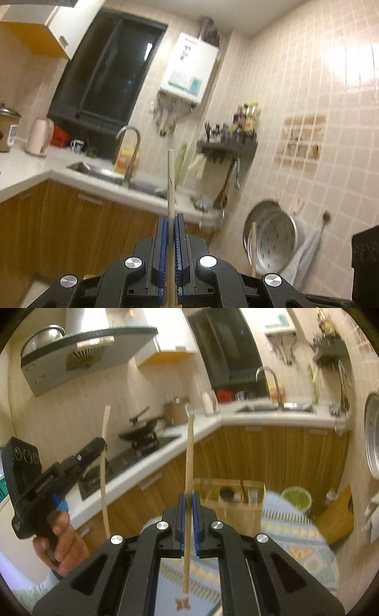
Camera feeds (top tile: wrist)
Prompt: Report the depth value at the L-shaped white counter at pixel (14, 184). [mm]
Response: It's roughly 541 mm from the lens.

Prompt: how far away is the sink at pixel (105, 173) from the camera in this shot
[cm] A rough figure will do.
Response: Around 140 cm.

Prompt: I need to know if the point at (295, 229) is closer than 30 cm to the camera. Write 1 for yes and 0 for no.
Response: 0

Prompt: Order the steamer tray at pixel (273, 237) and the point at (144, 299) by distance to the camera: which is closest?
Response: Pretty sure it's the point at (144, 299).

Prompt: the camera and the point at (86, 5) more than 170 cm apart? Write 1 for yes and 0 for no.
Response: 0

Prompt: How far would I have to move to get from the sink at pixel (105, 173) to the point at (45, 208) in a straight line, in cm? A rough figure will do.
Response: roughly 53 cm

